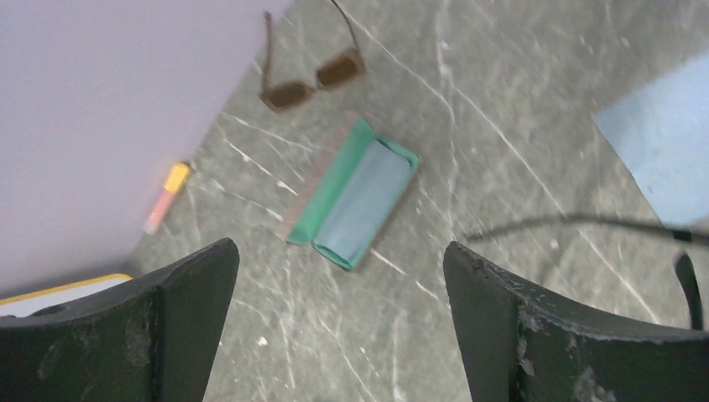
- distance left right from fingers to the soft blue cloth at (653, 126)?
- 11.9 inches to the right
